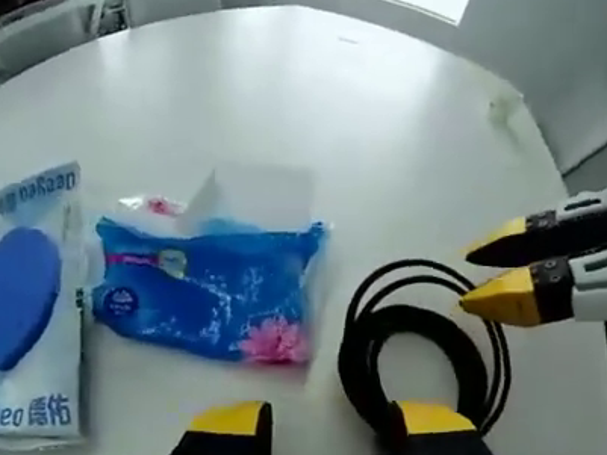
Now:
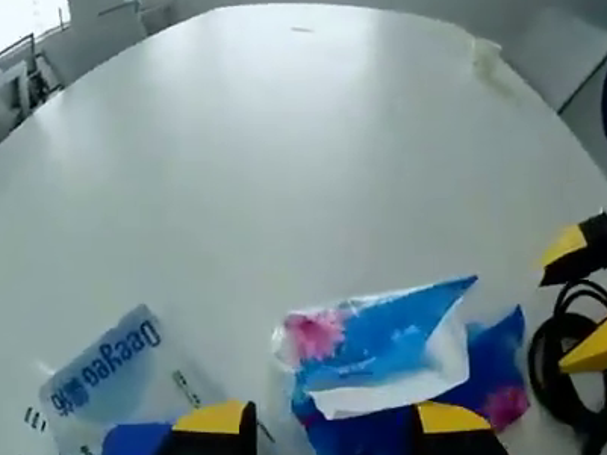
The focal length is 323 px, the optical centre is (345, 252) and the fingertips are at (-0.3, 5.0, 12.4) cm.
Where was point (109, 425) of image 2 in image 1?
[13, 226]
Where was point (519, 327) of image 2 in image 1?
[310, 251]
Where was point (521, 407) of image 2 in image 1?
[286, 350]
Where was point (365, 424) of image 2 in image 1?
[145, 274]
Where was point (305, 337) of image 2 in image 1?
[152, 211]
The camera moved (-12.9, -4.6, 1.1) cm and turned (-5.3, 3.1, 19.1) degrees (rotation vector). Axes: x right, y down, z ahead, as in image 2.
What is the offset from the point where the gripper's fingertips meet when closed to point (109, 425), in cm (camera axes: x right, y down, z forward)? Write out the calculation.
Same point in image 1: (13, 226)
Lens distortion: too large to triangulate
Estimated depth: about 13.0 cm
Right of the camera: about -13.8 cm
Down from the camera: about 10.1 cm
From the fingertips = (right, down, depth) - fingertips = (-13.8, 10.1, 13.0) - (-0.3, 5.0, 12.4) = (-13.5, 5.1, 0.6) cm
Between the fingers? no
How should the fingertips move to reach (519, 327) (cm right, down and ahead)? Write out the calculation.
Same point in image 1: (310, 251)
Lens distortion: too large to triangulate
Estimated depth: about 15.3 cm
Right of the camera: about 9.5 cm
Down from the camera: about 4.0 cm
From the fingertips = (right, down, depth) - fingertips = (9.5, 4.0, 15.3) - (-0.3, 5.0, 12.4) = (9.8, -1.0, 2.9) cm
Between the fingers? no
